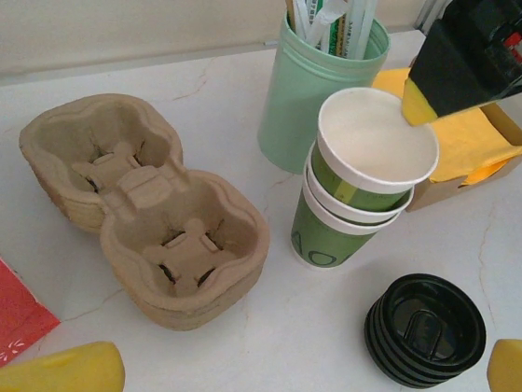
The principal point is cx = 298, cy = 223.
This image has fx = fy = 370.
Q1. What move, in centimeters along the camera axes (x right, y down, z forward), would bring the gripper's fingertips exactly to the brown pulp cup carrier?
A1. (-9.6, -2.1, 21.1)

